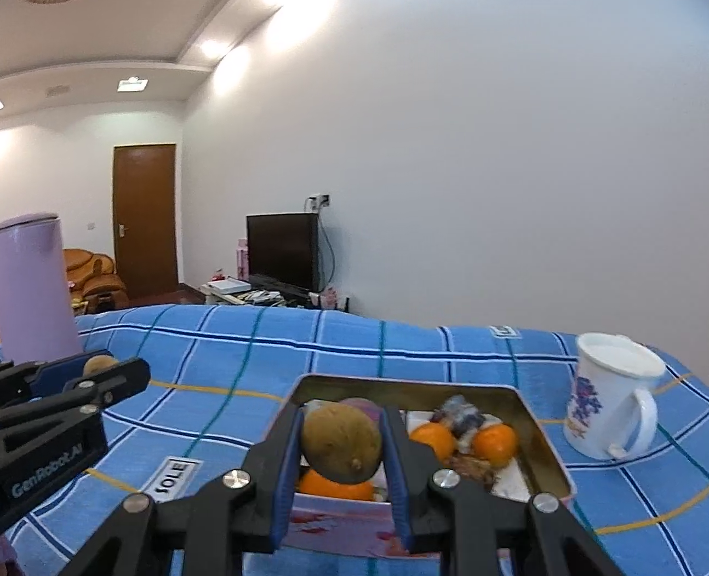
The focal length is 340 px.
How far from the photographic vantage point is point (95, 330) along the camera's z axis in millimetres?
422

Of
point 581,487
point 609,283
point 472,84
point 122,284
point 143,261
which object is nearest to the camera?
point 581,487

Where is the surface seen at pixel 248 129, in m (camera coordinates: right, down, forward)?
(-0.862, -1.363, 2.513)

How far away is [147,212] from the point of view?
3.788 metres

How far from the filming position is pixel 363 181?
66.48 inches

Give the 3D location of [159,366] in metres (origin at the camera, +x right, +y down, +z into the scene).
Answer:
(-0.240, 0.091, 0.355)

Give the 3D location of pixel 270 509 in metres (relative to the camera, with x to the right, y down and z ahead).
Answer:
(-0.019, 0.051, 0.064)

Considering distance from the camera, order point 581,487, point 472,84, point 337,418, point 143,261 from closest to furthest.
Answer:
point 337,418
point 581,487
point 472,84
point 143,261

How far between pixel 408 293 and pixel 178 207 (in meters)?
3.861

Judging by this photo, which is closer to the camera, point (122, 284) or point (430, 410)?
point (430, 410)

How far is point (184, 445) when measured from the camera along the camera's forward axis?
0.235 meters

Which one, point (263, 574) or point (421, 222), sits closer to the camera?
point (263, 574)

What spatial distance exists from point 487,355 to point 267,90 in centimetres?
266.5

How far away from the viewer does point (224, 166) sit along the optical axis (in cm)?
291.6

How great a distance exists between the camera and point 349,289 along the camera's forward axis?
1.859 metres

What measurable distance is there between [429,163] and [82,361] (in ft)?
4.818

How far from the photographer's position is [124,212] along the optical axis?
3.558 m

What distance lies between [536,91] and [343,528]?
55.40 inches

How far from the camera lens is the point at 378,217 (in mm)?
1645

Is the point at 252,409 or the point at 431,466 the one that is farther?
the point at 252,409

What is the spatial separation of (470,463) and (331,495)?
0.105 m

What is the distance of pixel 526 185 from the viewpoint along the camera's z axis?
109.5 cm

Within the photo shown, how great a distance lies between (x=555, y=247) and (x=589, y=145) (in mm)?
409
